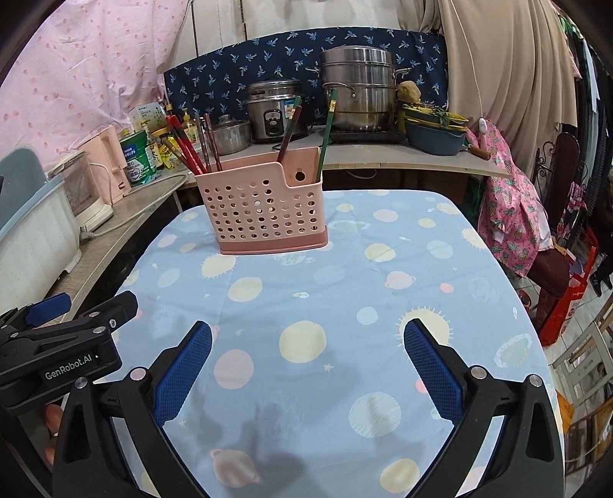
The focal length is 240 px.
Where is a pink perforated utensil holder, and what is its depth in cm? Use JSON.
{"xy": [264, 206], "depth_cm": 33.0}
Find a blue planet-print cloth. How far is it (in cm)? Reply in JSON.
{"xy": [307, 400], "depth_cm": 19.8}
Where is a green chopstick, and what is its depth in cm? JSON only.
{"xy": [326, 135], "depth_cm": 30.9}
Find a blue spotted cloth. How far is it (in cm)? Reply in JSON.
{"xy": [211, 83], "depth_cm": 88.5}
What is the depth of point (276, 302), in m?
0.296
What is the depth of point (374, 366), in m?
0.216
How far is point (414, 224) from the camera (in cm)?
39.7
